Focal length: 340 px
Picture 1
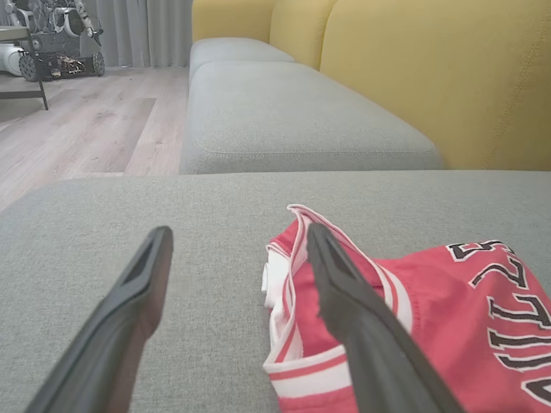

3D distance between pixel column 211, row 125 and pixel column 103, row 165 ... 0.81 m.
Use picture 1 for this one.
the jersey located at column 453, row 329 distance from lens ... 0.21 m.
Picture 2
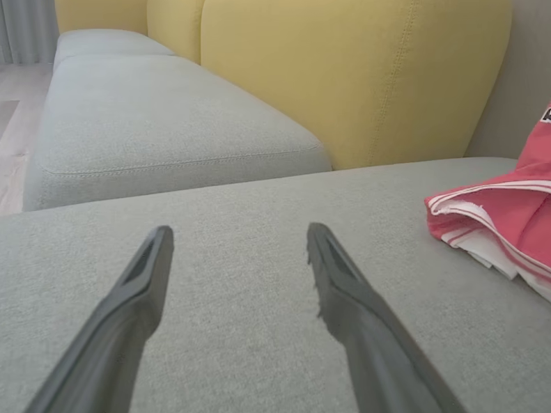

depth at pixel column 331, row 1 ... 0.72 m.
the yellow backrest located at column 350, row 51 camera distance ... 0.69 m.
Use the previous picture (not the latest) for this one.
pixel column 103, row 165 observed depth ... 1.33 m.
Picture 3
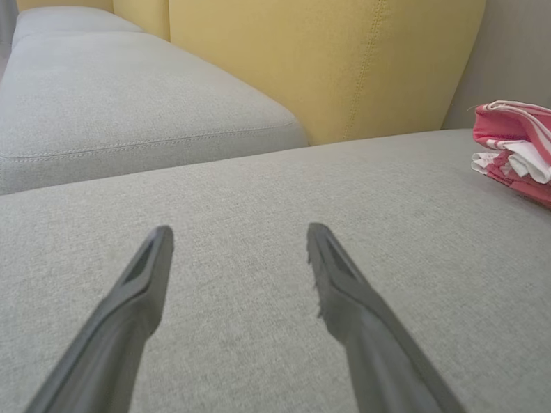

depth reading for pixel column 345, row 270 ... 0.09 m.
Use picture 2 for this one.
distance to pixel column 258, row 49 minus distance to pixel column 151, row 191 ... 0.47 m.
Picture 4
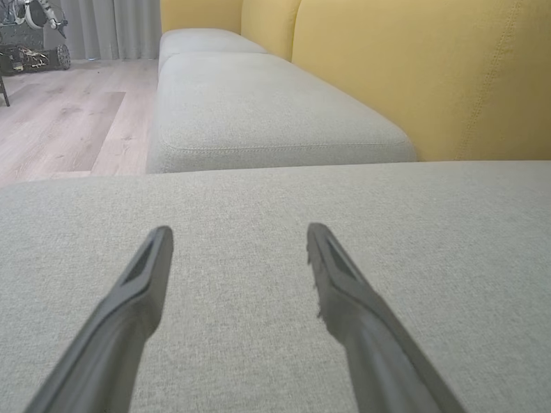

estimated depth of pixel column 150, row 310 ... 0.08 m.
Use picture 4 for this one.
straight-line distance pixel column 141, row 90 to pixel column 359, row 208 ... 2.29 m.
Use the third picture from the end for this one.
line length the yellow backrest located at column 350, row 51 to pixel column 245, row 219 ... 0.50 m.
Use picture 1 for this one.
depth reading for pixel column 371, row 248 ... 0.34 m.
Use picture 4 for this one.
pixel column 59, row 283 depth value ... 0.25 m.
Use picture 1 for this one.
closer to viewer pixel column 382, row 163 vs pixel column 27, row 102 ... Pixel column 382, row 163.
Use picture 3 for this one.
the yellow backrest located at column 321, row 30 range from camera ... 0.66 m.
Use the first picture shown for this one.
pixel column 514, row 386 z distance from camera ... 0.19 m.
